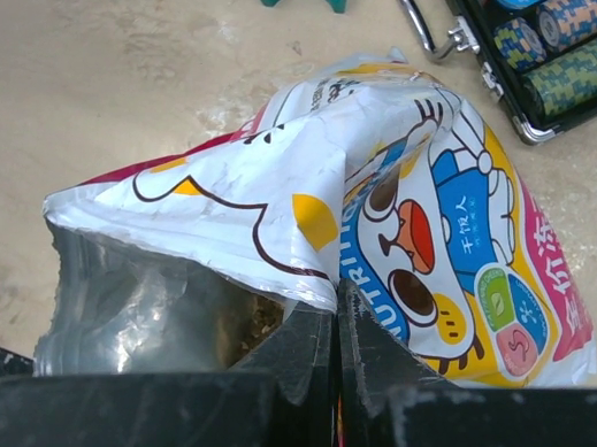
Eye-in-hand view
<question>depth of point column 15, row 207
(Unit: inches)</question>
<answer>Depth: 20.1 in.</answer>
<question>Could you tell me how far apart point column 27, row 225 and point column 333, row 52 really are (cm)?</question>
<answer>That's roughly 33.7 cm.</answer>
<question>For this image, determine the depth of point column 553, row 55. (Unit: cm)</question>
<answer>Roughly 37.8 cm.</answer>
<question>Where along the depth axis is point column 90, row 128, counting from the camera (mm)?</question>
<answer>It's about 495 mm away.</answer>
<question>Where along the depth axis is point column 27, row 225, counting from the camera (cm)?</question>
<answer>50.6 cm, roughly.</answer>
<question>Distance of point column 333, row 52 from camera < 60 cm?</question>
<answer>Yes</answer>
